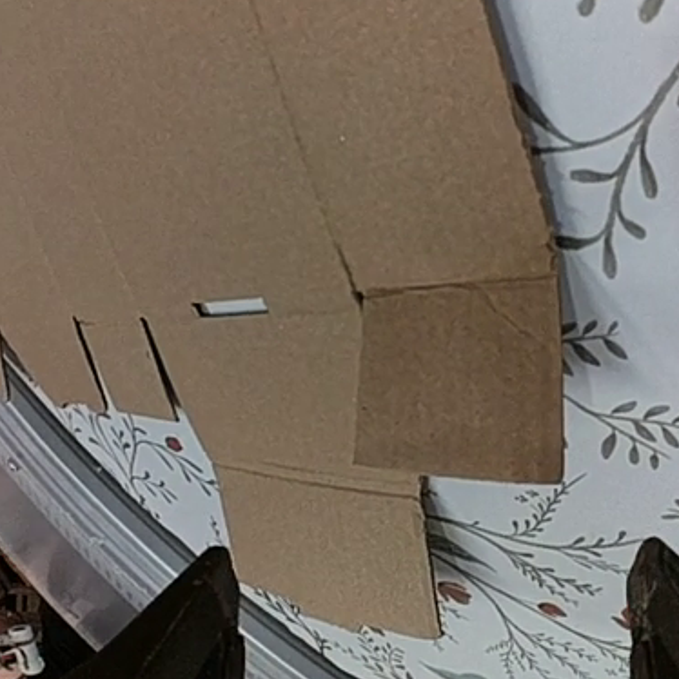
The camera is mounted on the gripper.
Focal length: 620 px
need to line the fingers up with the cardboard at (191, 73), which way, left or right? To reach the cardboard at (191, 73), the hand has to go left.
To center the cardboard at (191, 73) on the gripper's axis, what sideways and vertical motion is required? Aligning the claw with the cardboard at (191, 73) in gripper coordinates takes 56 millimetres left and 71 millimetres up.
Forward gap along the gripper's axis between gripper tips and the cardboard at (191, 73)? In the pointing direction, the distance still to close between the jaws and the cardboard at (191, 73) is 79 millimetres.
